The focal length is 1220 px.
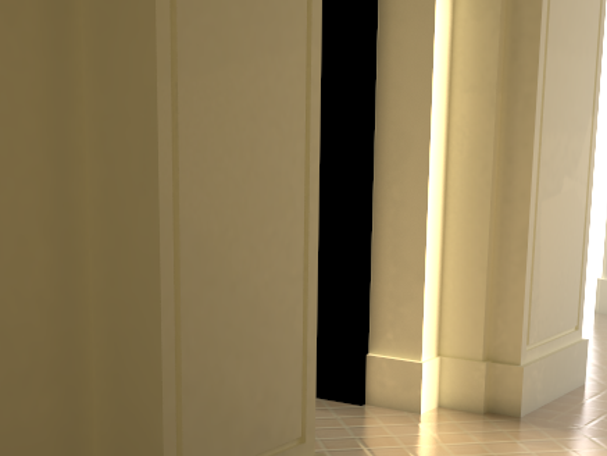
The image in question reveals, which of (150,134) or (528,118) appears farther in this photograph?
(528,118)

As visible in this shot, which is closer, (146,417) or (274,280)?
(146,417)

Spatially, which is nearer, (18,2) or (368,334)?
(18,2)

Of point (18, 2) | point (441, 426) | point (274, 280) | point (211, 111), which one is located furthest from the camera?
point (441, 426)

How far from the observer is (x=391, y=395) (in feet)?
32.8

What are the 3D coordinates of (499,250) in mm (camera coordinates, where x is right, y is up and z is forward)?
(1585, -184, 9856)

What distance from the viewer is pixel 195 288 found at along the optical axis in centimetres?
618

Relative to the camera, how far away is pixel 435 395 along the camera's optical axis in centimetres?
1006

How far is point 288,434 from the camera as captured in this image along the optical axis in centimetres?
698

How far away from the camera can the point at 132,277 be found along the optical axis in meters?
6.05

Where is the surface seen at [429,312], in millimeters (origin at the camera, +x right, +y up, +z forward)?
(1031, -682, 9915)

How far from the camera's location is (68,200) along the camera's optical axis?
6051 mm

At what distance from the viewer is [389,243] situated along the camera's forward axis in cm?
996

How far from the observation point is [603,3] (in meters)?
10.6

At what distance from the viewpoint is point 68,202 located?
19.9 ft

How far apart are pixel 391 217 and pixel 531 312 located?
139 centimetres

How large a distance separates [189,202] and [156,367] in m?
0.83

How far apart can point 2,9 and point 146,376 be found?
70.8 inches

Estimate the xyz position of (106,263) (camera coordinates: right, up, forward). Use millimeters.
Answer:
(-970, -183, 6132)

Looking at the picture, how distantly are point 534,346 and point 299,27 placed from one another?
14.3 ft

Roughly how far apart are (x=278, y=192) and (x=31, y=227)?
145 cm

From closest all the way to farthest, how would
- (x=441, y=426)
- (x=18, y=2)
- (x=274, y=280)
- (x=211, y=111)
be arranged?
1. (x=18, y=2)
2. (x=211, y=111)
3. (x=274, y=280)
4. (x=441, y=426)

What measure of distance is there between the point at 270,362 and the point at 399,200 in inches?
133
